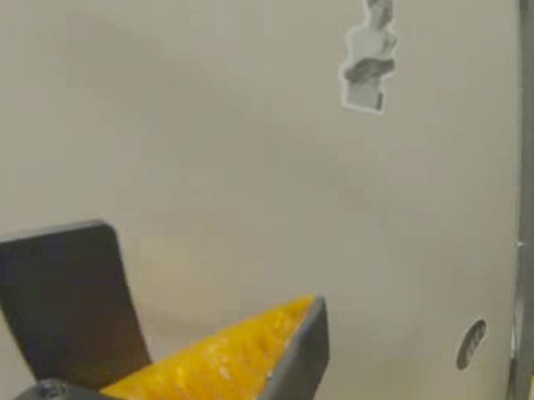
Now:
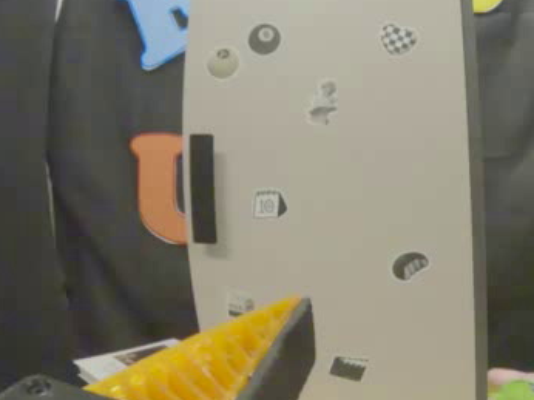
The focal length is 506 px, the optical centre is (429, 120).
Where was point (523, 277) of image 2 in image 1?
out of view
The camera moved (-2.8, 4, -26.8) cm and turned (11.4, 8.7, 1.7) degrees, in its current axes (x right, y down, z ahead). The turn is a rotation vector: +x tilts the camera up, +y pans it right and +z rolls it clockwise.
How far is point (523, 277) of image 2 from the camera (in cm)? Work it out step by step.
In image 1: out of view, so can't triangulate
Estimated depth: about 112.3 cm
